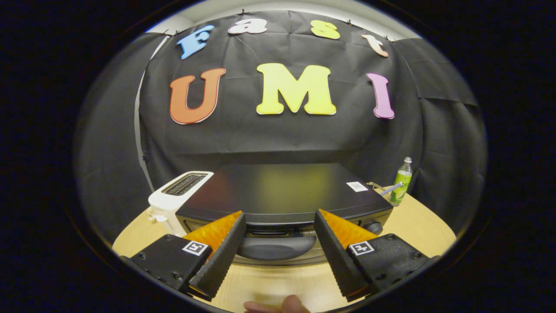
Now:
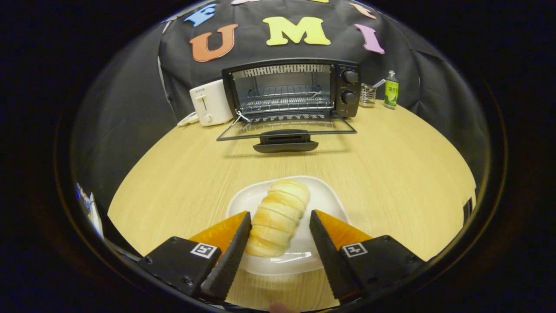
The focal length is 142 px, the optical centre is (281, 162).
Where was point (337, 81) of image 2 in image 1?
hidden
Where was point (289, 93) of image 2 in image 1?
hidden
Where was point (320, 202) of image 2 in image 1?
out of view
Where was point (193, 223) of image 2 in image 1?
out of view
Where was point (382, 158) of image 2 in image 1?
out of view
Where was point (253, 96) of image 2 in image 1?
hidden
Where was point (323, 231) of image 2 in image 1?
on the gripper
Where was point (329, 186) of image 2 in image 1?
out of view
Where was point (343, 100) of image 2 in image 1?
hidden
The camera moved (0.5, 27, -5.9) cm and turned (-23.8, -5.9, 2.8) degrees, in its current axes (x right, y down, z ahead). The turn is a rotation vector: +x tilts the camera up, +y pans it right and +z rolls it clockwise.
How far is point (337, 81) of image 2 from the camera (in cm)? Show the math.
Same point in image 1: hidden, so can't triangulate
Depth ≈ 24.7 cm
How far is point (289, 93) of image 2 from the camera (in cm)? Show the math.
Same point in image 1: hidden, so can't triangulate
Depth ≈ 44.7 cm
